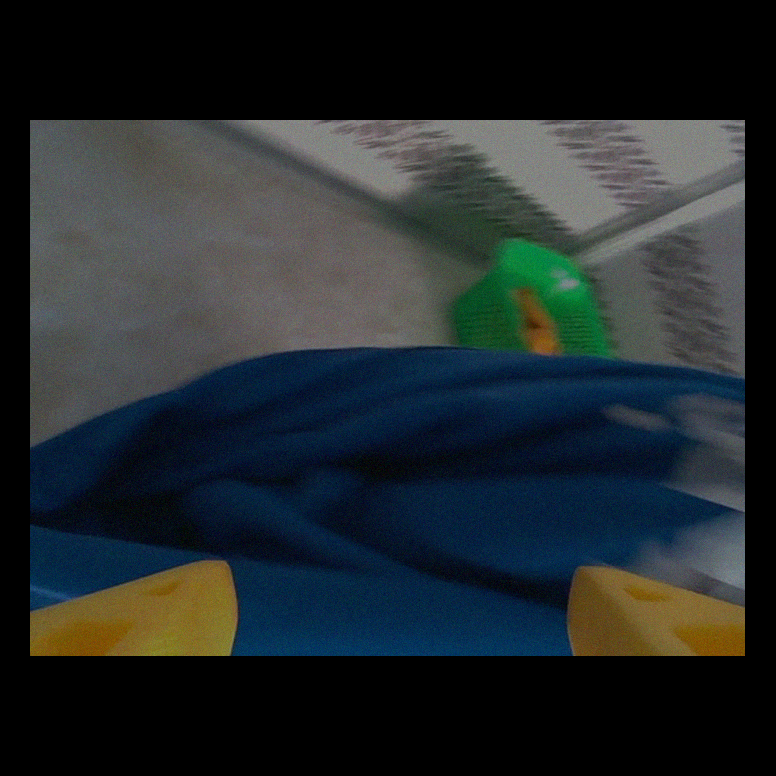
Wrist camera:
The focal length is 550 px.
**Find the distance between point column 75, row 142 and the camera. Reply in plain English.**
The camera is 35.1 cm from point column 75, row 142.

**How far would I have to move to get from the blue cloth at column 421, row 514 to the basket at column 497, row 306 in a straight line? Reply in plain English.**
My estimate is 41.2 cm.

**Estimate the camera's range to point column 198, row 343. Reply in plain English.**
About 37.8 cm.

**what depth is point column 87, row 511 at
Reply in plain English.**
24.9 cm from the camera.

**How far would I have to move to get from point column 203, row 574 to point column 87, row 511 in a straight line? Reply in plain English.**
My estimate is 19.9 cm.

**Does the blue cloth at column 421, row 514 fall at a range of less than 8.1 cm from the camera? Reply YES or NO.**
NO

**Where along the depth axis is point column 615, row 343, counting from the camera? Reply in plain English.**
Depth: 76.7 cm.

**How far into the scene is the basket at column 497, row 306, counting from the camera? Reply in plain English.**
It's roughly 56.8 cm from the lens.

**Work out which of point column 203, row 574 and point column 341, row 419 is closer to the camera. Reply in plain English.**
Point column 203, row 574 sits closer.

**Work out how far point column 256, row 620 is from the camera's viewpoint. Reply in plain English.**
Estimated at 16.7 cm.

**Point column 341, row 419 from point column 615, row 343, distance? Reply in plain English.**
About 64.4 cm, straight-line.

